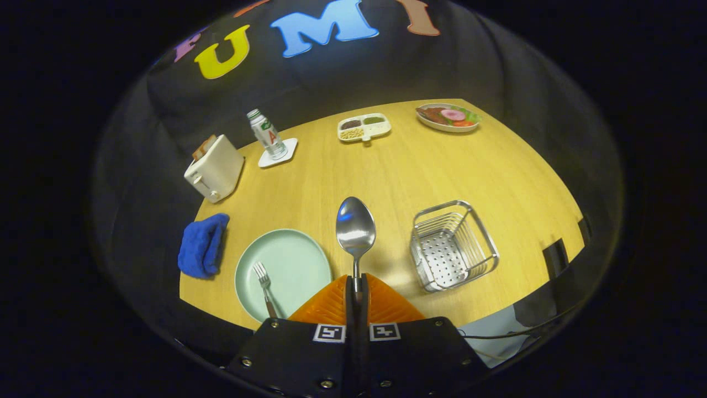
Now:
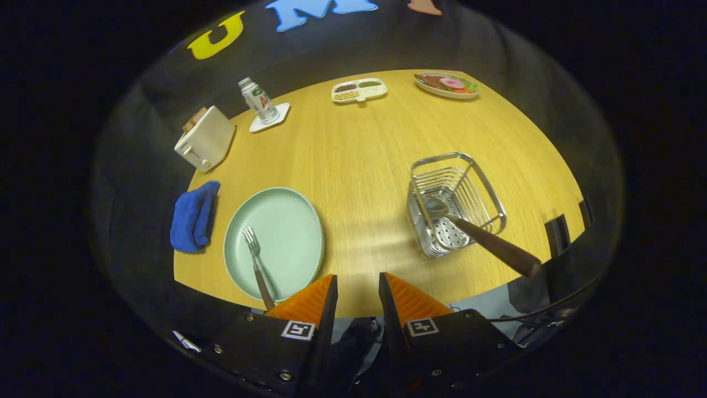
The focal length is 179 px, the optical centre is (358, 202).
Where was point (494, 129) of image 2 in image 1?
[494, 161]
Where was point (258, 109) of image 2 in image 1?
[266, 144]
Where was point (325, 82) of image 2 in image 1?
[331, 116]
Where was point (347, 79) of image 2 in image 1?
[351, 114]
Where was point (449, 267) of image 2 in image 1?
[449, 299]
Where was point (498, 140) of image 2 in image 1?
[497, 173]
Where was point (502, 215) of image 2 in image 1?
[495, 256]
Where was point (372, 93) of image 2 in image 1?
[376, 131]
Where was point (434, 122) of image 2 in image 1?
[436, 161]
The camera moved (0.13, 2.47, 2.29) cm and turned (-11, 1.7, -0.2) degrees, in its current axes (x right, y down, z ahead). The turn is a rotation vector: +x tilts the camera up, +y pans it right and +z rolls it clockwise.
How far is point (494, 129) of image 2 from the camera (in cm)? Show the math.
Same point in image 1: (494, 161)
Lens distortion: too large to triangulate
Depth by eye ≈ 30.2 cm
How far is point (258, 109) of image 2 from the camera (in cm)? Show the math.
Same point in image 1: (266, 144)
Lens distortion: too large to triangulate
Depth by eye ≈ 40.2 cm
